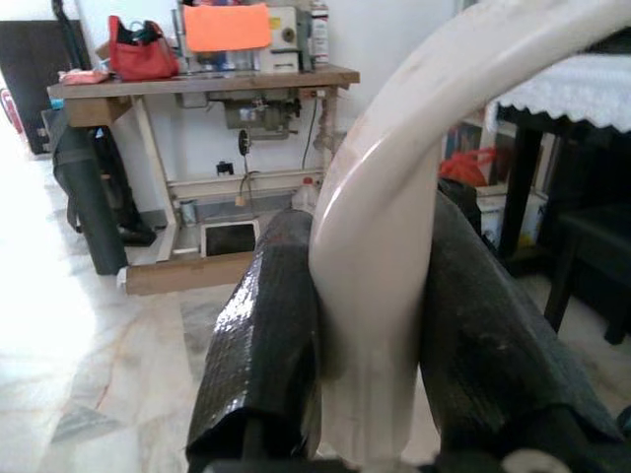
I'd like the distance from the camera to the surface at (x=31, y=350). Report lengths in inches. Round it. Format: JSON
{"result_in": 46}
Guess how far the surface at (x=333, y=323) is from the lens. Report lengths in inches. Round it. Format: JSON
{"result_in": 3}
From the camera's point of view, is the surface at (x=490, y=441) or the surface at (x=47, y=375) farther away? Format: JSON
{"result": "surface at (x=47, y=375)"}
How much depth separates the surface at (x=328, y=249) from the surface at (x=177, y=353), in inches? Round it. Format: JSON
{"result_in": 42}
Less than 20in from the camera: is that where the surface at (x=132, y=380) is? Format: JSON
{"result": false}
